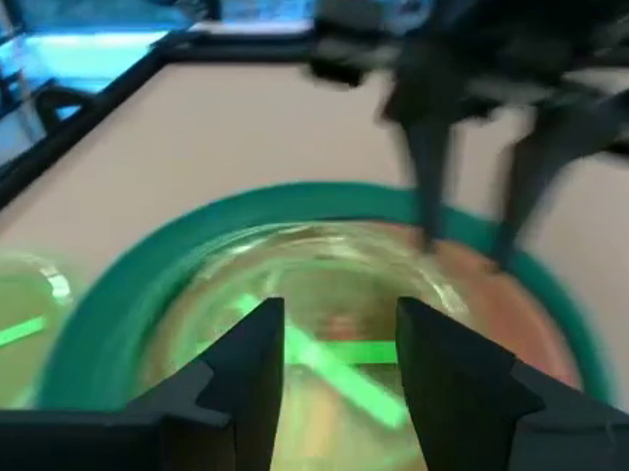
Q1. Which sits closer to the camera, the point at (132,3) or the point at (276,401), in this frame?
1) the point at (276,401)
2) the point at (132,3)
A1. 1

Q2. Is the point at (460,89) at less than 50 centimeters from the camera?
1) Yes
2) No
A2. 1

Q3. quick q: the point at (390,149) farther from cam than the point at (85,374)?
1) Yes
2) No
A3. 1

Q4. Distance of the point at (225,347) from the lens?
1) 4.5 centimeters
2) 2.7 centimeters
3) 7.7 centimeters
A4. 3

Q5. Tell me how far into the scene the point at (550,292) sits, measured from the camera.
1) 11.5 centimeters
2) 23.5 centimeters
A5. 2

